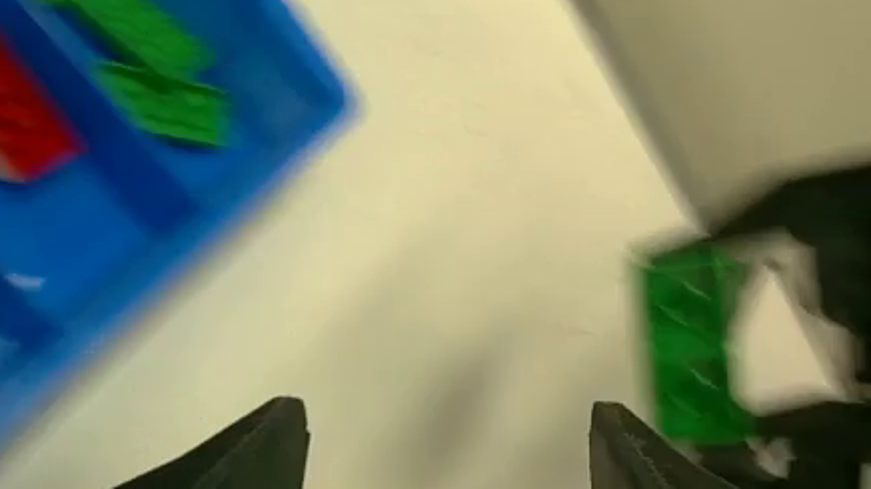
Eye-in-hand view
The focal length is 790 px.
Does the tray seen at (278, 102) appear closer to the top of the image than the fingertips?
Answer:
Yes.
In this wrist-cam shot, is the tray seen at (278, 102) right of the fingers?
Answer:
No
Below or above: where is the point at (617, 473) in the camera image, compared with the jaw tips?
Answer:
The point at (617, 473) appears below the jaw tips in the camera image.
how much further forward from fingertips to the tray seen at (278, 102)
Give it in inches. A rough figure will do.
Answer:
It's 10 in.
